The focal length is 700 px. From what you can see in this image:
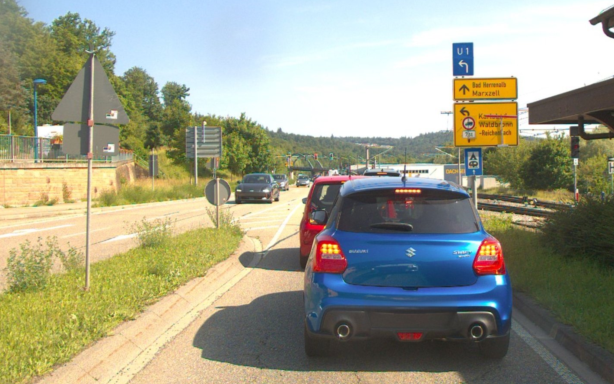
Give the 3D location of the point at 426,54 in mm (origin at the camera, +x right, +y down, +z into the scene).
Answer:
(3353, -3669, 19352)

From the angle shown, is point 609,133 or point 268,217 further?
point 268,217

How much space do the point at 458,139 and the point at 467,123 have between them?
0.50 metres

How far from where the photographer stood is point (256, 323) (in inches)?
285

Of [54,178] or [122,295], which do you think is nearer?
[122,295]

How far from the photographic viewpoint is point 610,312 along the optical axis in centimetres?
666

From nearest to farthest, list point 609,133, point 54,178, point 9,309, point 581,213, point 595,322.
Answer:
point 595,322 → point 9,309 → point 581,213 → point 609,133 → point 54,178

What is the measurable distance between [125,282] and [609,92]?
7.95 meters

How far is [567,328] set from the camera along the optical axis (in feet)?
21.3

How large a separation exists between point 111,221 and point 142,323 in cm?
1645

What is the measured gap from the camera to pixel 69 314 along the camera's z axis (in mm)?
6452

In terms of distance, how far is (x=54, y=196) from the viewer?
30.3 m

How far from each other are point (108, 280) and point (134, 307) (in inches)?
65.6

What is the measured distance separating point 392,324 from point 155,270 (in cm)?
464

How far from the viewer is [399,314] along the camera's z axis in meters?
5.41

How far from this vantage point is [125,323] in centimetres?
665

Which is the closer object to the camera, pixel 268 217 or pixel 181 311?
pixel 181 311

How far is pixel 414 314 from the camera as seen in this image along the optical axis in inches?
217

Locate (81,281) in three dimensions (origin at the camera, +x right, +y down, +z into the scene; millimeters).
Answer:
(-2666, 1006, 8470)

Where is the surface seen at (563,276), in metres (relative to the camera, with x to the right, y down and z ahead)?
(3.25, 1.02, 8.68)

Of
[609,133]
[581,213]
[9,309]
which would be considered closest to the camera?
[9,309]

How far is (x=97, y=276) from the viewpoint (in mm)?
9104

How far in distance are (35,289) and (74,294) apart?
0.45 metres
